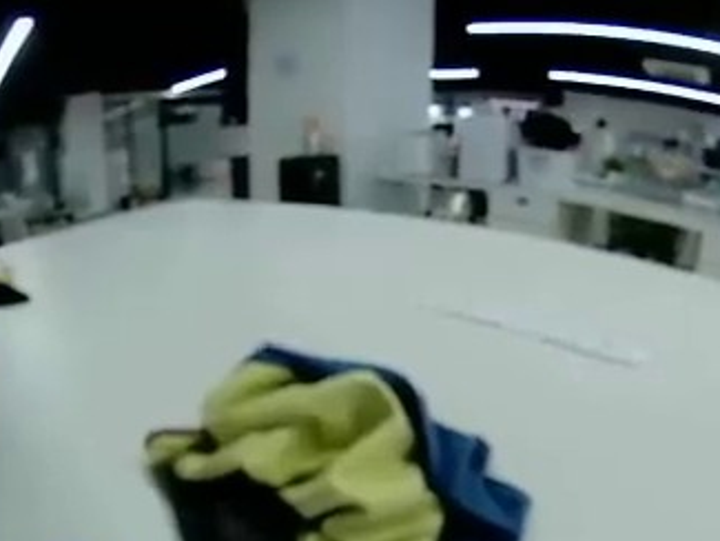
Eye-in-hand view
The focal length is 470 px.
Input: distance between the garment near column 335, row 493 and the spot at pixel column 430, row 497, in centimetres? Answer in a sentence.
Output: As the crow flies, the garment near column 335, row 493 to the spot at pixel column 430, row 497 is 5.1 cm.
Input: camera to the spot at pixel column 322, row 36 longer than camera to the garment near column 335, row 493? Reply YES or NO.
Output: YES
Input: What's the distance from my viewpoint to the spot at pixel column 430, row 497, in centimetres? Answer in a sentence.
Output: The range from the camera to the spot at pixel column 430, row 497 is 21.2 cm.
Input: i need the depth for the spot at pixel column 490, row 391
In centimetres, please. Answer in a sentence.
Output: The camera is separated from the spot at pixel column 490, row 391 by 41.1 cm.
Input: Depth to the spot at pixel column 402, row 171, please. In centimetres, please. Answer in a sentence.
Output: From the lens, the spot at pixel column 402, row 171 is about 294.5 cm away.
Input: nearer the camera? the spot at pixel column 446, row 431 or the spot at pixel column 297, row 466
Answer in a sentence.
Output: In the depth comparison of the spot at pixel column 446, row 431 and the spot at pixel column 297, row 466, the closer one is the spot at pixel column 297, row 466.
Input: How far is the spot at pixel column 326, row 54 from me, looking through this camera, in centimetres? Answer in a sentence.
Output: The spot at pixel column 326, row 54 lies at roughly 287.9 cm from the camera.
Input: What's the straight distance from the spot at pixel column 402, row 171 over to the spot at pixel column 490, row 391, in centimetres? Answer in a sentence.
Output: The actual distance between the spot at pixel column 402, row 171 and the spot at pixel column 490, row 391 is close to 264.6 cm.
